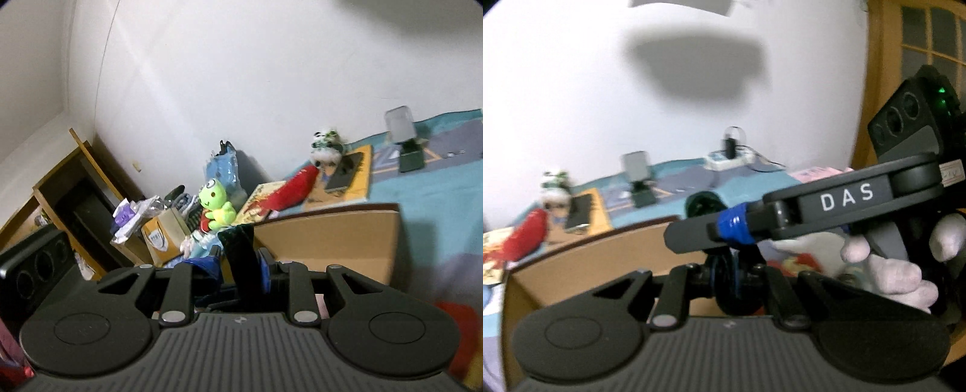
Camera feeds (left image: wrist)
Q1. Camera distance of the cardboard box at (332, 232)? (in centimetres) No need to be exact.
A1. 34cm

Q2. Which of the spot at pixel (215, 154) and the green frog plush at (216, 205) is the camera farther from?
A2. the spot at pixel (215, 154)

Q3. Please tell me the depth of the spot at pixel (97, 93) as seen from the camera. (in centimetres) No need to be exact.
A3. 121cm

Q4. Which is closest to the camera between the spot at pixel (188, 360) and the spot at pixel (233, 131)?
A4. the spot at pixel (188, 360)

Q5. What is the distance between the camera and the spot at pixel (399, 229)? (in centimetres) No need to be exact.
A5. 20cm

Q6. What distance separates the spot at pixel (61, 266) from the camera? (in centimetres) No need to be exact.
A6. 12cm

